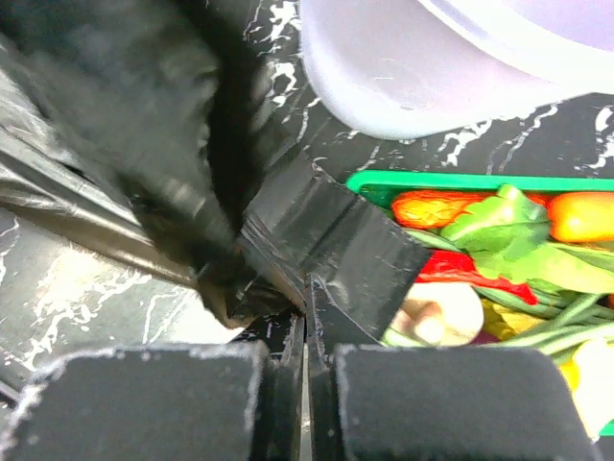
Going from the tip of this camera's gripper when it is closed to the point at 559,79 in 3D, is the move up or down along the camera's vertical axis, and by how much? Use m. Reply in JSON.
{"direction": "up", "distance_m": 0.069}

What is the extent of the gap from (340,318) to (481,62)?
0.362 ft

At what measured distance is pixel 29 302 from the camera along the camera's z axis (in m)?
0.362

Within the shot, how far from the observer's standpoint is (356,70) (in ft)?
0.755

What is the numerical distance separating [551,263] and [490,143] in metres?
0.136

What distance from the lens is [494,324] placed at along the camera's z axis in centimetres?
37.6

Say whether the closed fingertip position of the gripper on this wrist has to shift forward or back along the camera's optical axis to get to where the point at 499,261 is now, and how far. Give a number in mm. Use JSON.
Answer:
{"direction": "forward", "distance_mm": 166}

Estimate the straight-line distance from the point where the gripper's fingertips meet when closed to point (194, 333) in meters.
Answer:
0.270

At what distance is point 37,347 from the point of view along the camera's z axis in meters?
0.367

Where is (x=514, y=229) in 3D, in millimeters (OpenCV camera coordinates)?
(182, -5, 334)

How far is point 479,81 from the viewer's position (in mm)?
156

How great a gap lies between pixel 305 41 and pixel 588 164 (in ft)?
1.083

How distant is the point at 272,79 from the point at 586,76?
0.298 m

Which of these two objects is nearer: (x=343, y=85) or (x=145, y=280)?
(x=343, y=85)

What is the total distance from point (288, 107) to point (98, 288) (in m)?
0.259

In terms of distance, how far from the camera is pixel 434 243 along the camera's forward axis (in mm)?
335

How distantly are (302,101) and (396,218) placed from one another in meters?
0.148

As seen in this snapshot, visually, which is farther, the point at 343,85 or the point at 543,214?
the point at 543,214

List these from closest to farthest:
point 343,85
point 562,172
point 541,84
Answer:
1. point 541,84
2. point 343,85
3. point 562,172

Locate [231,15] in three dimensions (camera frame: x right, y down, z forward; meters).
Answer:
(-0.076, -0.210, 0.357)

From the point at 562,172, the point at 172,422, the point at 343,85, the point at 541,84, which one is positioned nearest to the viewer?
the point at 172,422

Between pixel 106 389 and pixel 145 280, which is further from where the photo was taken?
pixel 145 280

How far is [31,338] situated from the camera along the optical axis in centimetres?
36.5

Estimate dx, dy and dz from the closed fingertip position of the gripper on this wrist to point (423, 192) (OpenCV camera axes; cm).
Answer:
(10.5, -5.8, 19.4)

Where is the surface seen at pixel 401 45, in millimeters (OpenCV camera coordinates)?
(40, -82, 163)

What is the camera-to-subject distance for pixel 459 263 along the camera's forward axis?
0.329 m

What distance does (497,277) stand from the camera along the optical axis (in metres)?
0.307
